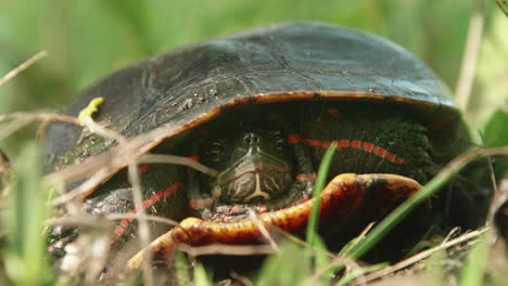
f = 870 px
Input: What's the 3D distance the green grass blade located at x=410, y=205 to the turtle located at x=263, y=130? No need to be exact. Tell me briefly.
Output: About 5 cm.
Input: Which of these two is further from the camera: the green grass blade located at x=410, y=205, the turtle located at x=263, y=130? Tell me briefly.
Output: Farther: the turtle
